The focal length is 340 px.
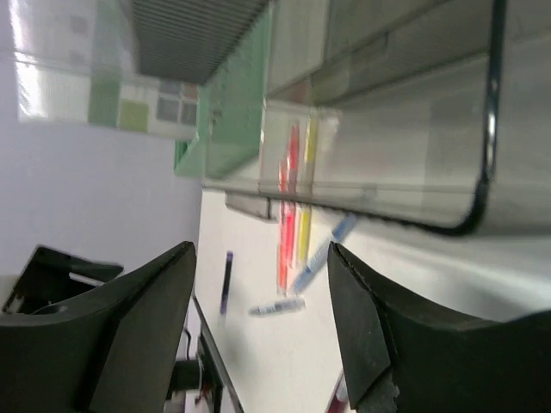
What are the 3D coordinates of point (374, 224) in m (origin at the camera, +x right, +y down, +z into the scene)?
(0.067, 0.009, 0.231)

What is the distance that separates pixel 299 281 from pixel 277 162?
0.494 feet

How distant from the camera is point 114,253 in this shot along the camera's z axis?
87.8 centimetres

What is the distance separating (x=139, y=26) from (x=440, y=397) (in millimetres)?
174

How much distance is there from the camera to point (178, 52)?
0.591ft

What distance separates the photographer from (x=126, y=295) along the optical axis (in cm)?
8.6

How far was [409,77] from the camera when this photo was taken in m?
0.204

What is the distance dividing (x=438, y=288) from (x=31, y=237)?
928mm

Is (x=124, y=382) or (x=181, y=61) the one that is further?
(x=181, y=61)

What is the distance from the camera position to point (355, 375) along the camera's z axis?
101 millimetres

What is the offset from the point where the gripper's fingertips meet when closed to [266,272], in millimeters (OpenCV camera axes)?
(-5, 58, 268)

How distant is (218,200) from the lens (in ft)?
2.314

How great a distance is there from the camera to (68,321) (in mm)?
61

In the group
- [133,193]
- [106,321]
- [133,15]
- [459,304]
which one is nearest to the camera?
[106,321]

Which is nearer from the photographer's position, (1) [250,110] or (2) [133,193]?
(1) [250,110]

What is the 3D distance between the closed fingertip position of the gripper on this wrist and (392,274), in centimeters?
10.2

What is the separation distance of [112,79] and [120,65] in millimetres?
22

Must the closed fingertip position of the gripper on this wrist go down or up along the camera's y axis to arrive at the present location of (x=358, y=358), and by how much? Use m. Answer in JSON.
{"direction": "down", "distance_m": 0.026}

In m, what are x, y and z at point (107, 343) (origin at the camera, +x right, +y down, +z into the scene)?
(-0.036, 0.028, 0.072)

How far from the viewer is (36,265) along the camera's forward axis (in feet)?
1.408

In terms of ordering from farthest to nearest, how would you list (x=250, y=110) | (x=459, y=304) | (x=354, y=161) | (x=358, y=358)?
(x=250, y=110) > (x=354, y=161) > (x=459, y=304) > (x=358, y=358)

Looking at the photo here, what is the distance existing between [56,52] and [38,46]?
21 mm

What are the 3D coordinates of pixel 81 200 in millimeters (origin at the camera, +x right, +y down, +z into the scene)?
(-487, -29, 837)

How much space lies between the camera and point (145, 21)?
0.476 feet

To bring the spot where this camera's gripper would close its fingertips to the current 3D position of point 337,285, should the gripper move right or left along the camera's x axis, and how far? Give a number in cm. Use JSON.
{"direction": "right", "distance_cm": 3.0}

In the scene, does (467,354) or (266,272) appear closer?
(467,354)

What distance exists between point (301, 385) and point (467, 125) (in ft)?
0.855
